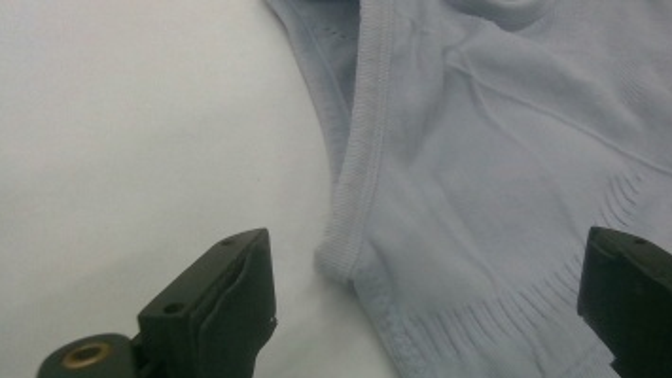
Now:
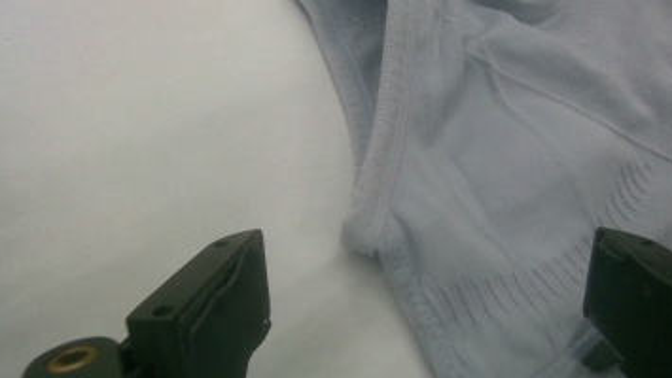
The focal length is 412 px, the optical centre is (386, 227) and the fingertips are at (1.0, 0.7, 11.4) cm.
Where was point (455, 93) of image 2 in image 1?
[435, 107]
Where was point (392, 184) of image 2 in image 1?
[368, 208]
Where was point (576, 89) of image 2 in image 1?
[561, 99]
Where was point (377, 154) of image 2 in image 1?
[351, 177]
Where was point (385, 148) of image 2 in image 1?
[359, 170]
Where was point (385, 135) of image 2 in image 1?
[359, 156]
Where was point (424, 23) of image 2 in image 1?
[400, 36]
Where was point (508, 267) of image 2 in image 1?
[492, 291]
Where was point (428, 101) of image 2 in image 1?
[406, 117]
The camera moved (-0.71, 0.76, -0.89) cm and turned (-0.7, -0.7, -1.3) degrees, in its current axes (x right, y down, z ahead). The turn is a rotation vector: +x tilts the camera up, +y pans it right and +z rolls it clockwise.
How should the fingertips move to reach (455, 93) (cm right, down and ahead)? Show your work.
In image 1: (435, 107)
Lens distortion: small
With the camera's turn undone = (435, 107) rotated by (0.7, 0.7, 1.3) degrees = (443, 103)
Parallax in x = 443 - 455 = -12 px
Pixels from centre = 443 - 386 = 57 px
Depth = (focal length * move right - pixels from centre * move ahead) / parallax = (412 * (-0.71) - 57 * (-0.89)) / (-12) = (-292.52 - (-50.73)) / (-12) = -241.79 / (-12) = 20.1 cm
Right of the camera = (x - centre x) * depth / focal length = (455 - 386) * 20.1 / 412 = 3.4 cm
Down from the camera = (y - centre y) * depth / focal length = (93 - 227) * 20.1 / 412 = -6.5 cm
Offset = (right, down, depth) - fingertips = (3.4, -6.5, 20.1) - (1.0, 0.7, 11.4) = (2.4, -7.2, 8.7) cm
Would the fingertips close on that exact spot? no
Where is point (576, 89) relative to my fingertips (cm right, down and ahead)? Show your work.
In image 1: (561, 99)
Lens distortion: small
With the camera's turn undone = (561, 99) rotated by (0.7, 0.7, 1.3) degrees = (571, 97)
Parallax in y = 97 - 89 = 8 px, too small to triangulate
Depth by eye ~ 23.3 cm
Right of the camera = (x - centre x) * depth / focal length = (576 - 386) * 23.3 / 412 = 10.7 cm
Down from the camera = (y - centre y) * depth / focal length = (89 - 227) * 23.3 / 412 = -7.8 cm
Offset = (right, down, depth) - fingertips = (10.7, -7.8, 23.3) - (1.0, 0.7, 11.4) = (9.7, -8.5, 11.9) cm
Would the fingertips close on that exact spot? no
